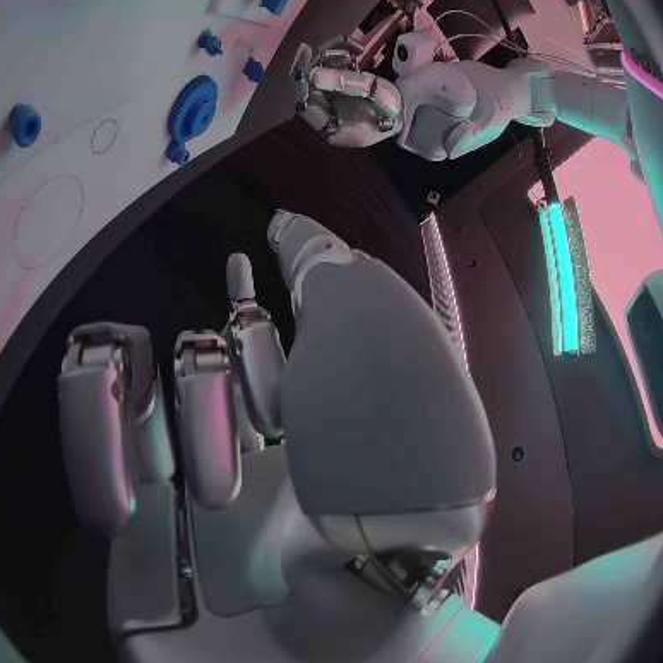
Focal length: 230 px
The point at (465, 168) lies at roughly 2.20 m from the camera.
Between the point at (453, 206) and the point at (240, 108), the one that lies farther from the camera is the point at (453, 206).
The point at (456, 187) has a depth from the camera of 2.34 m.
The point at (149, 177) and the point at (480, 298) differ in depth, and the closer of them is the point at (149, 177).
